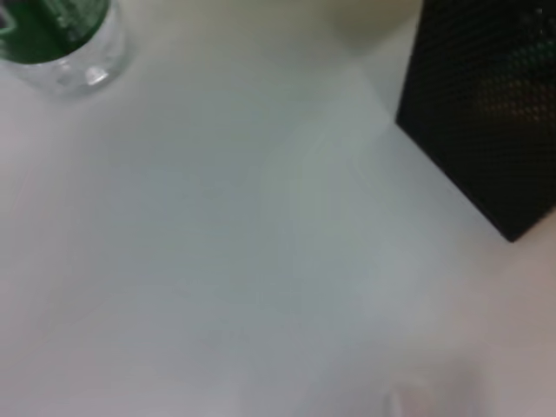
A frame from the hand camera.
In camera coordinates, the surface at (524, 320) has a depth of 202 mm.
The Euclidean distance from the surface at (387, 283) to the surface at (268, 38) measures 128 mm.
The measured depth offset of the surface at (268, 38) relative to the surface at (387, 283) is 42 mm.
